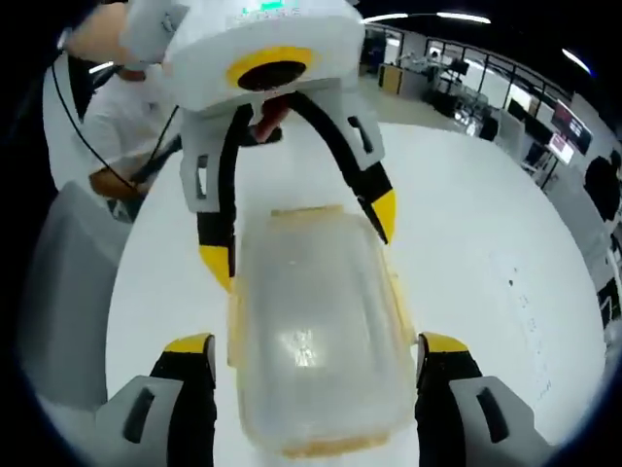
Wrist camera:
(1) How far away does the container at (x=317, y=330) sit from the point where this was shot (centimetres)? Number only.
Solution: 17.9
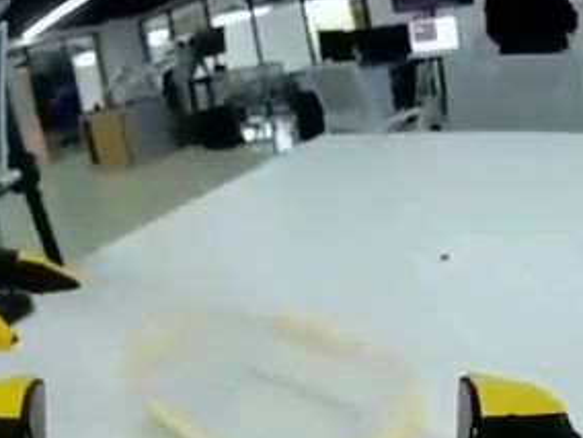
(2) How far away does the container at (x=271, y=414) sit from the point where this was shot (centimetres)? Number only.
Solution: 30.3
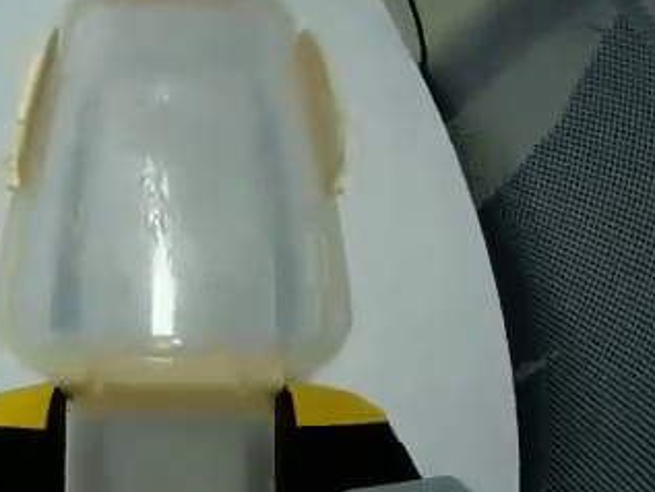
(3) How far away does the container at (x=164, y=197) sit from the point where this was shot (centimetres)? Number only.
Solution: 19.0
